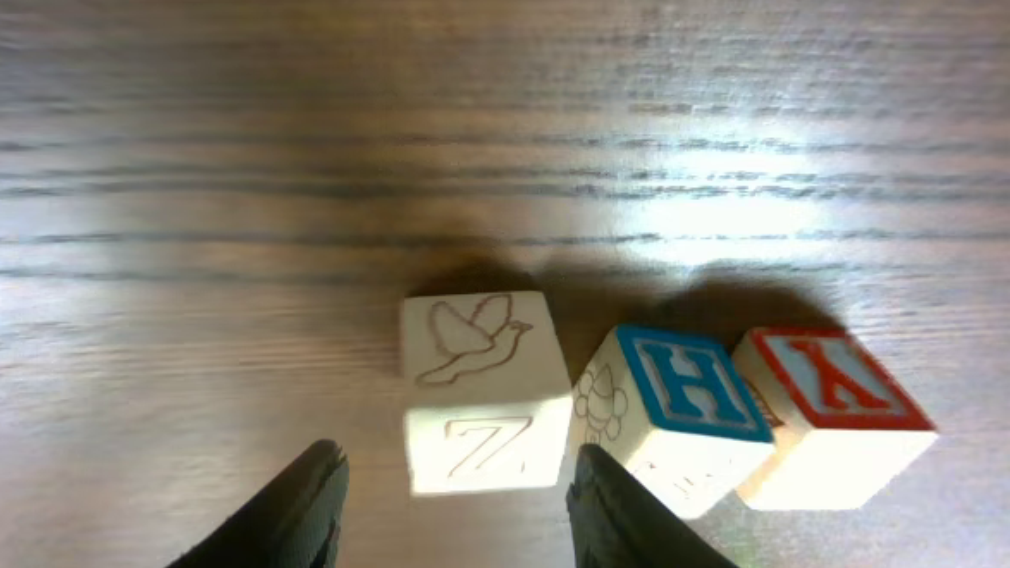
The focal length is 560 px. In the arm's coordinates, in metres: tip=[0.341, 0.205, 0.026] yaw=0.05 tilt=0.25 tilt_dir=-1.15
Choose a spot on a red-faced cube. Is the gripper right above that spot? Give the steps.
Red-faced cube: at (856, 431)
Spot straight below the gripper: (450, 444)
Error right in the image ≈ 0.081 m
Error up in the image ≈ -0.007 m (measured in the arm's xy plane; from this camera angle, the point appears above the landing spot)
Image right, in the arm's axes = (cos(yaw), sin(yaw)) = (cos(0.05), sin(0.05)) = (0.999, 0.050)
Image up, in the arm's axes = (-sin(yaw), cos(yaw)) = (-0.050, 0.999)
Move = error right × image right + error up × image up = 0.081 × (0.999, 0.050) + (-0.007) × (-0.050, 0.999) = (0.081, -0.003) m
New position = tip + move = (0.341, 0.205) + (0.081, -0.003) = (0.422, 0.202) m
Length of the move = √(0.081² + (-0.003)²) = 0.081 m
Lined up (within 0.02 m)? 0.081 ≥ 0.02, so no
